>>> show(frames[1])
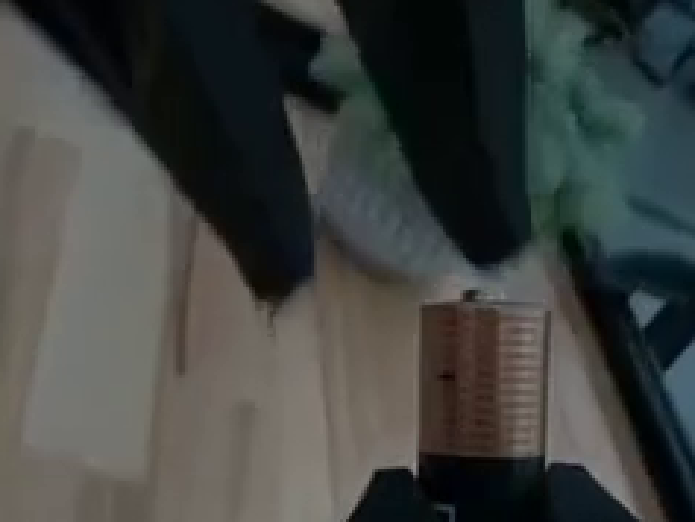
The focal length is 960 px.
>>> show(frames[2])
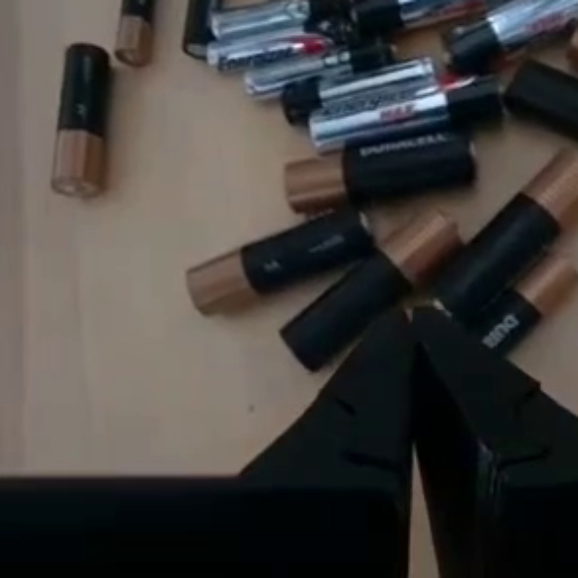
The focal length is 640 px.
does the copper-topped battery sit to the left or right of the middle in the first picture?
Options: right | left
right

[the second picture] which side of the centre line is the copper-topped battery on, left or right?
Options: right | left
left

